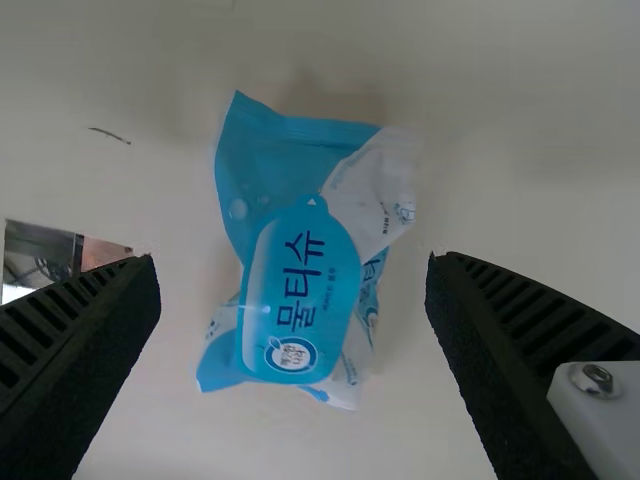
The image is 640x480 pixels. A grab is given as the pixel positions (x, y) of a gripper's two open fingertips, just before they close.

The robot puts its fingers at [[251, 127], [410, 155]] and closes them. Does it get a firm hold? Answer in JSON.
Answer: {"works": false, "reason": "too_narrow"}

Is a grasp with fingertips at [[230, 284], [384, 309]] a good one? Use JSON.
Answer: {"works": true}

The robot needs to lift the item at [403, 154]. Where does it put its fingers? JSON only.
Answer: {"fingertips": [[208, 254], [382, 284]]}

